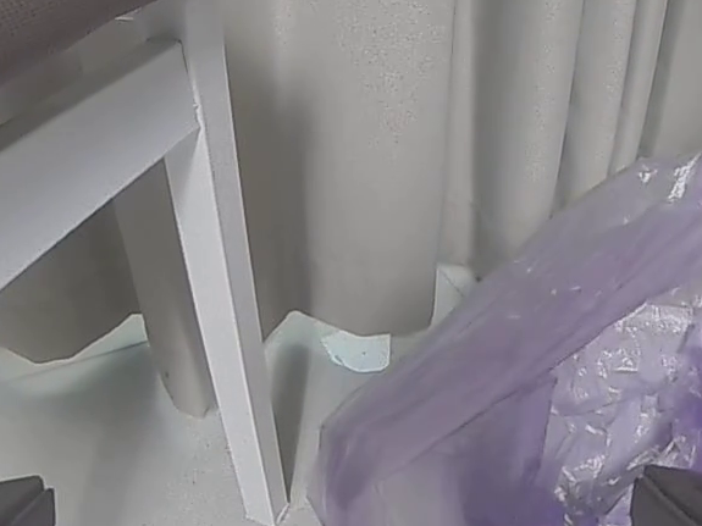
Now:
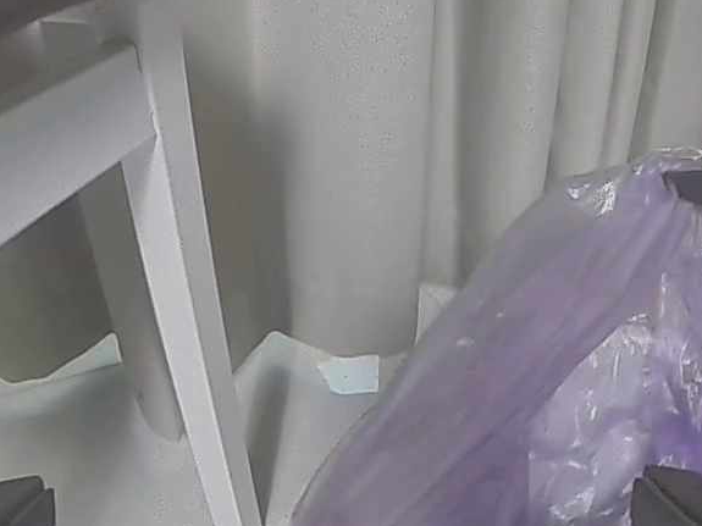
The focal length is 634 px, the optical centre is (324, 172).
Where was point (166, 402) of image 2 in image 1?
[194, 380]
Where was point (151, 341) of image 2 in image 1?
[182, 322]
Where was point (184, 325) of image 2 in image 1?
[222, 309]
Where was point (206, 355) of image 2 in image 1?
[241, 337]
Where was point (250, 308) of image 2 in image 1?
[271, 289]
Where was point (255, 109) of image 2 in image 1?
[278, 97]
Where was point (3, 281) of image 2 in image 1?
[30, 265]
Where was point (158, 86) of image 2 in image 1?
[202, 82]
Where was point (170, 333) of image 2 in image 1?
[207, 317]
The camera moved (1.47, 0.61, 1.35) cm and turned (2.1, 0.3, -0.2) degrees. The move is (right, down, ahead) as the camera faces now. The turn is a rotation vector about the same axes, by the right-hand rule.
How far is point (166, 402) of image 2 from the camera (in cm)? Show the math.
Match in image 1: (194, 380)
Lens distortion: too large to triangulate
Estimated depth ≈ 48.3 cm
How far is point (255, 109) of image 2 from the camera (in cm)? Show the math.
Match in image 1: (278, 97)
Lens distortion: small
With the camera's turn undone = (278, 97) rotated by (-2.1, -0.3, 0.2) degrees = (275, 120)
Disparity in x = 275 − 255 = 20 px
Pixels from centre = 275 − 324 = -49 px
Depth = (focal length × move right − pixels from centre × move ahead) ÷ disparity = (634 × 1.47 − (-49) × 1.35) ÷ 20 = (931.98 − (-66.15)) ÷ 20 = 998.13 ÷ 20 = 49.9 cm
